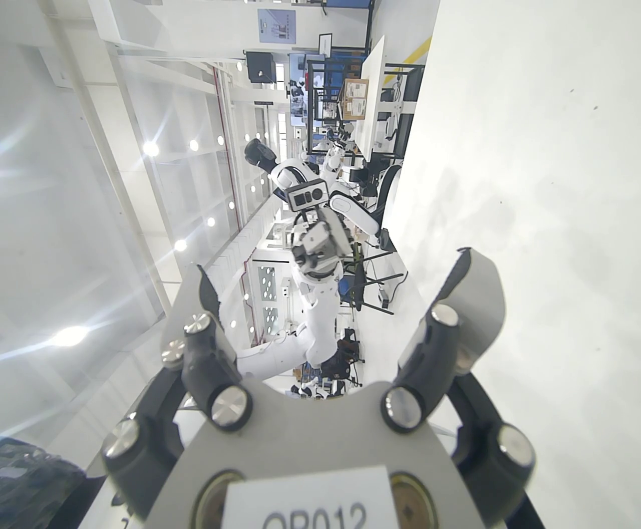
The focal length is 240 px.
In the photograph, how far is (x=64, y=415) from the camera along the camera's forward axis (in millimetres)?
2699

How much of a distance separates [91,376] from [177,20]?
6018mm

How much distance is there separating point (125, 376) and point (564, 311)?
5.016 m

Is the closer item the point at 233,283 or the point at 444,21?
the point at 444,21

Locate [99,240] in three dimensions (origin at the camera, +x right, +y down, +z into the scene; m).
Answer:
(-3.187, -0.172, 3.140)

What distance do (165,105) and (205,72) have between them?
164.1cm

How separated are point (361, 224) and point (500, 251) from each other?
167.3cm

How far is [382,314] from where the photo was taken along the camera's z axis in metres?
3.155

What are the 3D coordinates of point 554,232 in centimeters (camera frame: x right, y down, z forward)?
(18.0, -1.6, 17.6)

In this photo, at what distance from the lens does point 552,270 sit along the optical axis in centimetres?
17.7

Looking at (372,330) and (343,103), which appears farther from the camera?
(372,330)

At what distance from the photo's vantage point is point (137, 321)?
3781 mm

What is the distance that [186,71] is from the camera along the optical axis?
447.3cm

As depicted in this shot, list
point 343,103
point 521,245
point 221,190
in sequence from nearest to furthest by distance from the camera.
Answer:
1. point 521,245
2. point 343,103
3. point 221,190

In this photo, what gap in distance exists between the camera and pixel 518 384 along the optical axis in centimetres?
19.8

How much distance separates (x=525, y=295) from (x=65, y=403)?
15.273 ft

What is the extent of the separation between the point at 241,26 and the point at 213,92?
1.399 m

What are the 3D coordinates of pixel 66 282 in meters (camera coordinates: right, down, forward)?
(-3.198, 0.367, 2.735)

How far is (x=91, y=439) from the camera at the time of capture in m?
2.928

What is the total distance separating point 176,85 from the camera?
404.7 centimetres

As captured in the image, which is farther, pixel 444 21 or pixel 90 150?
pixel 90 150

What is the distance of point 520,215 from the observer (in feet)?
0.681

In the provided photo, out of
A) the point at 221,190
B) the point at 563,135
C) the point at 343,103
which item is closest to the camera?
the point at 563,135
